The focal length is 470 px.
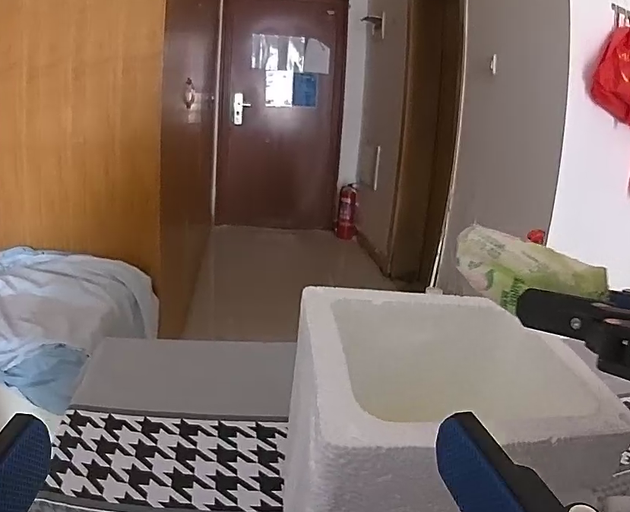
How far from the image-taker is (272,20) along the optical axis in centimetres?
353.1

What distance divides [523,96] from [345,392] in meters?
1.734

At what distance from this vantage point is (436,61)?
8.810ft

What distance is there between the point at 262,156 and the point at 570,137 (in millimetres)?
2847

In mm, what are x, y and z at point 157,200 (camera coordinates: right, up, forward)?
(-475, 174, 1365)

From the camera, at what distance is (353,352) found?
337 millimetres

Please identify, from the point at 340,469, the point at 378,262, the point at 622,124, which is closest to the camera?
the point at 340,469

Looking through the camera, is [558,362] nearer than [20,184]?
Yes

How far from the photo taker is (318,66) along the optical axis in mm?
3707

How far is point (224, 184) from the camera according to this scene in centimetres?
388.7

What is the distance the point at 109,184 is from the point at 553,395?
1.353 metres

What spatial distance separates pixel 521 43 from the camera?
1563mm

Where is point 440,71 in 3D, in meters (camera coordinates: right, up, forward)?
(0.812, 1.149, 2.703)

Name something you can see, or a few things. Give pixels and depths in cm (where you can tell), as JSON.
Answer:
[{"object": "houndstooth table cover", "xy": [162, 481], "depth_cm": 33.7}, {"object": "white foam box", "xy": [428, 436]}, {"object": "pack", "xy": [519, 267], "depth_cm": 22.2}]

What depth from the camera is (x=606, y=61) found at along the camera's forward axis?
4.059 ft

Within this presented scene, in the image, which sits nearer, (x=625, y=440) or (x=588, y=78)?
(x=625, y=440)

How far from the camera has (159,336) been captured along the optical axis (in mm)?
1440

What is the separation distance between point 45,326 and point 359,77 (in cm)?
342.5
